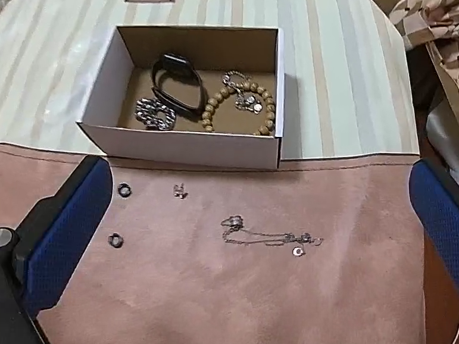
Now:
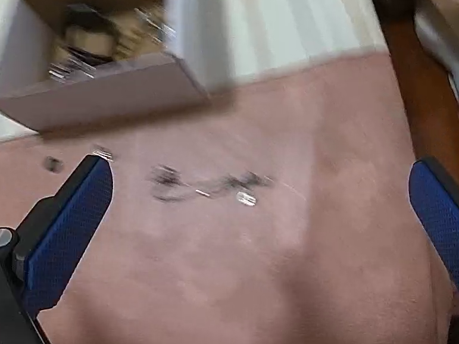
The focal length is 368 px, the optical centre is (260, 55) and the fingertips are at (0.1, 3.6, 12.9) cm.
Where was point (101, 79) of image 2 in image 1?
[199, 136]
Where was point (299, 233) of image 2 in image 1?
[333, 284]
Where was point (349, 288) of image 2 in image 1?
[362, 329]
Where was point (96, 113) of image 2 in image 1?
[182, 160]
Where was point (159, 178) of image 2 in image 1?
[228, 223]
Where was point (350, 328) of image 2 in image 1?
out of view
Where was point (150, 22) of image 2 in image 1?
[235, 88]
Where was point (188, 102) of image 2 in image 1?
[265, 168]
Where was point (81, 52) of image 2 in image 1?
[169, 98]
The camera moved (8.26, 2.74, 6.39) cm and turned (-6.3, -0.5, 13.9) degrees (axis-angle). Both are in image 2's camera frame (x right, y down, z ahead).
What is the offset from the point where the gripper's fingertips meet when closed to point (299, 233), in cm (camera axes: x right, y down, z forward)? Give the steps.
Match in image 1: (333, 284)
Lens distortion: too large to triangulate
Depth by eye ≈ 22.5 cm
Right of the camera ≈ 2.6 cm
Down from the camera ≈ 11.9 cm
From the fingertips = (right, down, depth) - fingertips = (2.6, 11.9, 22.5) - (0.1, 3.6, 12.9) = (2.5, 8.3, 9.6) cm
Would the fingertips close on that exact spot? no
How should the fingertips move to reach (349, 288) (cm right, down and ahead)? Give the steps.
Match in image 1: (362, 329)
Lens distortion: too large to triangulate
Depth by eye ≈ 19.9 cm
Right of the camera ≈ 5.8 cm
Down from the camera ≈ 15.1 cm
From the fingertips = (right, down, depth) - fingertips = (5.8, 15.1, 19.9) - (0.1, 3.6, 12.9) = (5.7, 11.5, 7.0) cm
Would the fingertips close on that exact spot? no
